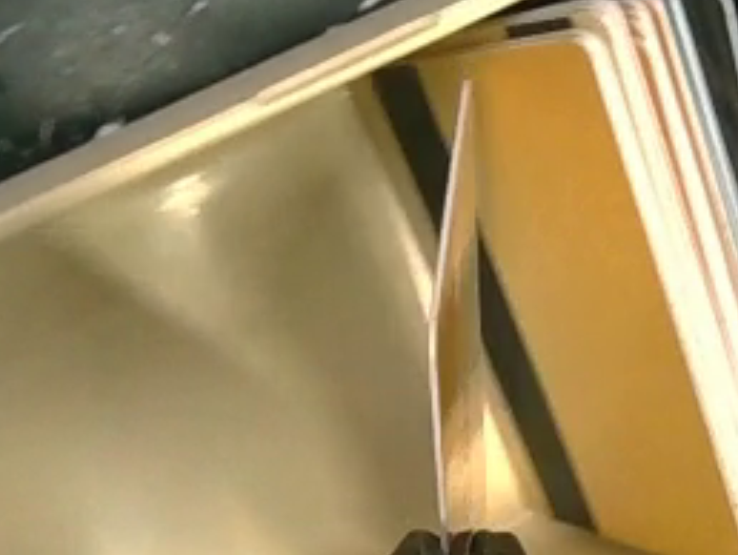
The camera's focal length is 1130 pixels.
- Say the depth of the spot at 178,267.
[A] 183 millimetres
[B] 84 millimetres
- A
- Depth estimate for the spot at 496,201, please.
[A] 167 millimetres
[B] 117 millimetres
- A
- Where along the depth axis is the spot at 670,218, counting from the camera?
[A] 49 millimetres
[B] 245 millimetres
[C] 143 millimetres
[D] 83 millimetres
- C
- Camera-to-spot at 527,447 range?
[A] 323 millimetres
[B] 530 millimetres
[C] 197 millimetres
- C
